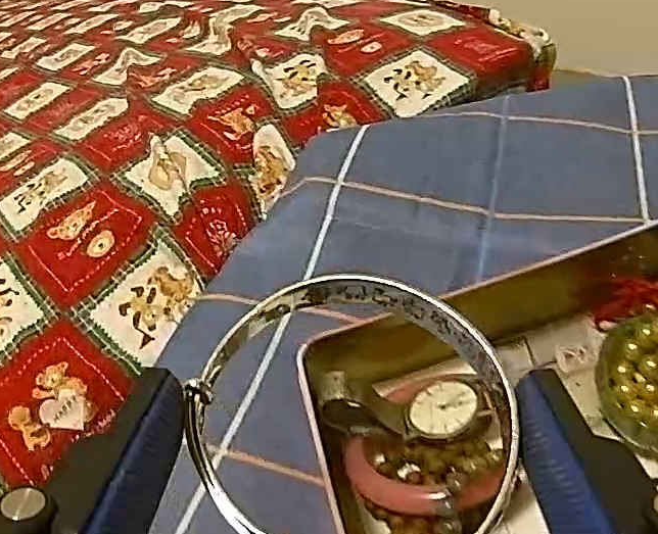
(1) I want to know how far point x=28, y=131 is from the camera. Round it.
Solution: 64 cm
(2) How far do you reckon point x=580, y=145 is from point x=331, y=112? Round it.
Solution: 20 cm
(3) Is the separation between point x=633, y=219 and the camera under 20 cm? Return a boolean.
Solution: false
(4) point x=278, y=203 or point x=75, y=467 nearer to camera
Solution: point x=75, y=467
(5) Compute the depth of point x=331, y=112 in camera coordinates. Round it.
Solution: 49 cm
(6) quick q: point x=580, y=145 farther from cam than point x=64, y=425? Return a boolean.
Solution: true
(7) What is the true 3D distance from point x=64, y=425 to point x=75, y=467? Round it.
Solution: 27 cm
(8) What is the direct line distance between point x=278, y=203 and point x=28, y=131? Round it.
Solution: 41 cm
